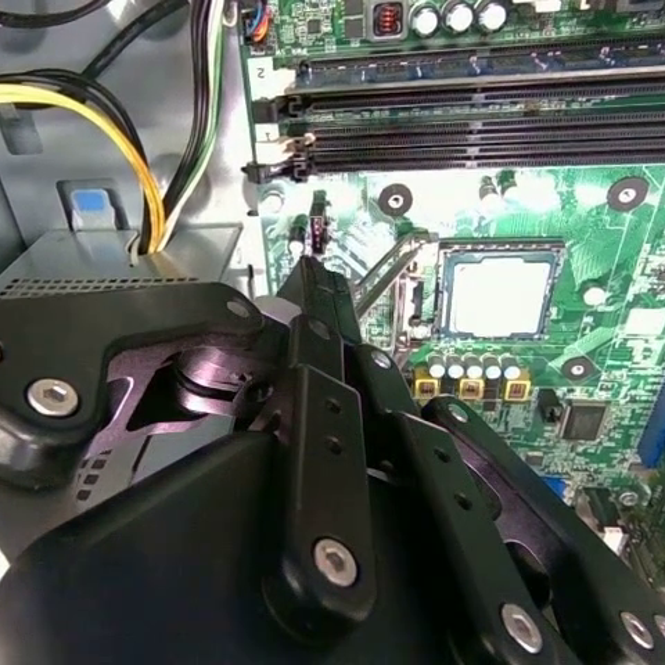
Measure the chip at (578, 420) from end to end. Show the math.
Real size ~ 1.6 cm
Edge pixels: (564, 420), (604, 420)
Size in pixels = 604 - 564 = 40 px
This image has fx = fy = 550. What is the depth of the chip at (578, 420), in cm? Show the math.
Distance from the camera = focal length * real size / size in pixels = 550 * 1.6 / 40 = 22.0 cm
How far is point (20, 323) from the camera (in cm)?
8.2
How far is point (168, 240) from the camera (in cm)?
20.7
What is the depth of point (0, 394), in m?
0.069
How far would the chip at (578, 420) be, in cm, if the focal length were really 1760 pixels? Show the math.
Distance from the camera = focal length * real size / size in pixels = 1760 * 1.6 / 40 = 70.4 cm
